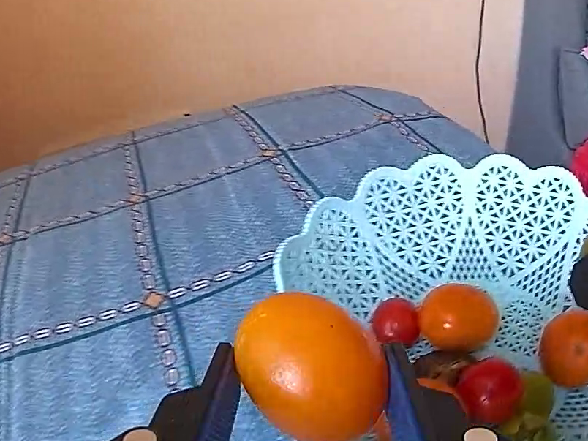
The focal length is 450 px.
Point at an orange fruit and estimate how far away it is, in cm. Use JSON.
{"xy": [312, 368], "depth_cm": 10.2}
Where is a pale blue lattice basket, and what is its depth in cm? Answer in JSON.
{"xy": [503, 227], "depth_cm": 26.7}
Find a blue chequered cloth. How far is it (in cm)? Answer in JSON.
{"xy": [28, 312], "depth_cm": 26.3}
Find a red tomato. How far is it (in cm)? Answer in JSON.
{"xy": [491, 385], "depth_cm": 16.5}
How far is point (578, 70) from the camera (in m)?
1.172
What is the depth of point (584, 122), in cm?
122.9
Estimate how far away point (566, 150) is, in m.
1.320
